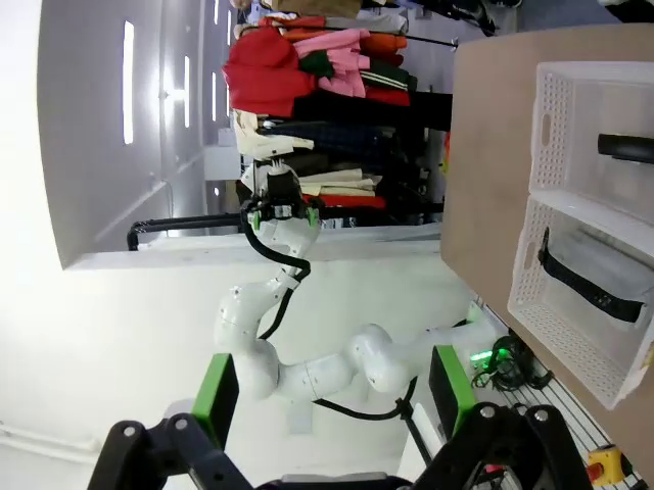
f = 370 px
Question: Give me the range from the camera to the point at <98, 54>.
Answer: It's 1919 millimeters away.

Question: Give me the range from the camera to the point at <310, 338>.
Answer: It's 2074 millimeters away.

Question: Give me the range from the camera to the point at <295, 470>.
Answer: It's 2521 millimeters away.

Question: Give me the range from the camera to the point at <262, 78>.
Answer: It's 1590 millimeters away.

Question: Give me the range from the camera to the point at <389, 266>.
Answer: It's 2024 millimeters away.

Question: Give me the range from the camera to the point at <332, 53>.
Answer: It's 1574 millimeters away.

